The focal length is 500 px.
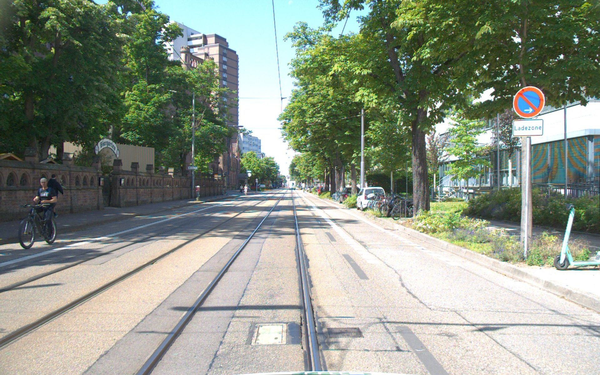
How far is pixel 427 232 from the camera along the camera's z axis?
636 inches

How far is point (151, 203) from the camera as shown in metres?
38.6

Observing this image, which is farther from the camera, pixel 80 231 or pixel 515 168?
pixel 515 168

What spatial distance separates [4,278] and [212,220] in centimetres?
1393

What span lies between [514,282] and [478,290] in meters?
1.41

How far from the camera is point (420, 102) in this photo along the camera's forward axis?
18.7 metres

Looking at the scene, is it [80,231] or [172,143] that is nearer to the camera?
[80,231]

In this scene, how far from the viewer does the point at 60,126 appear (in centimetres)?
2858

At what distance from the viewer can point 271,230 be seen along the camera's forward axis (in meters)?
17.4

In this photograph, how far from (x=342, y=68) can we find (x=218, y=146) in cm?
4183

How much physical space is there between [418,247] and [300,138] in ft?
176

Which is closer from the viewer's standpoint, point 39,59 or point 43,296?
point 43,296

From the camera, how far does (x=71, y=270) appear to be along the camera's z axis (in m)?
9.43

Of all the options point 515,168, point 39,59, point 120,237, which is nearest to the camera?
point 120,237

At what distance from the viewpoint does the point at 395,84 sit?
2136 centimetres

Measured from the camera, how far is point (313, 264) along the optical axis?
32.6 ft

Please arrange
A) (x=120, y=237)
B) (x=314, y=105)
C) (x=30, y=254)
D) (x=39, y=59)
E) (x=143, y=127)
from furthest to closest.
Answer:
(x=143, y=127) > (x=314, y=105) > (x=39, y=59) > (x=120, y=237) > (x=30, y=254)

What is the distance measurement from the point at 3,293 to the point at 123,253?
436 centimetres

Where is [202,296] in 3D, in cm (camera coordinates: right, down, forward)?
(-145, 151, 715)

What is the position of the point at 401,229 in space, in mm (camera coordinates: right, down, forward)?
(3664, 1640, 19143)

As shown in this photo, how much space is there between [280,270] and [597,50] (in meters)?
7.70

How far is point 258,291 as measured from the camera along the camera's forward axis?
24.1ft

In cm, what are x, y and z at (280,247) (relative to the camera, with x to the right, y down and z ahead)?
(-61, 149, 1248)
